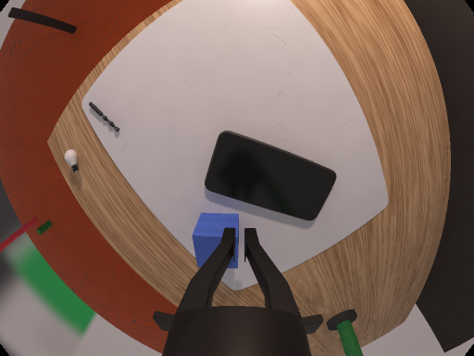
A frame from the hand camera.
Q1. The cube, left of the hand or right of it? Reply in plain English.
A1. Left, no doubt.

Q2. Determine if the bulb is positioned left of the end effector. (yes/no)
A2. yes

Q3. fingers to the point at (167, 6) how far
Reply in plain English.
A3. Around 281 millimeters to the point at (167, 6).

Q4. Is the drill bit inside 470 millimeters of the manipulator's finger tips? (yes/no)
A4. yes

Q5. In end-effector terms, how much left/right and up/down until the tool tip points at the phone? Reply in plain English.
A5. Move 30 millimeters to the right and 44 millimeters up to align with the phone.

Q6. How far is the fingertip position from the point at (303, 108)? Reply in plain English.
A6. Estimated at 148 millimeters.

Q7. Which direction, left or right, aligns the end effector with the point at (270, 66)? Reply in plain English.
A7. That's right.

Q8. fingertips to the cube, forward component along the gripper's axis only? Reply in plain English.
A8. That'd be 6 millimeters.

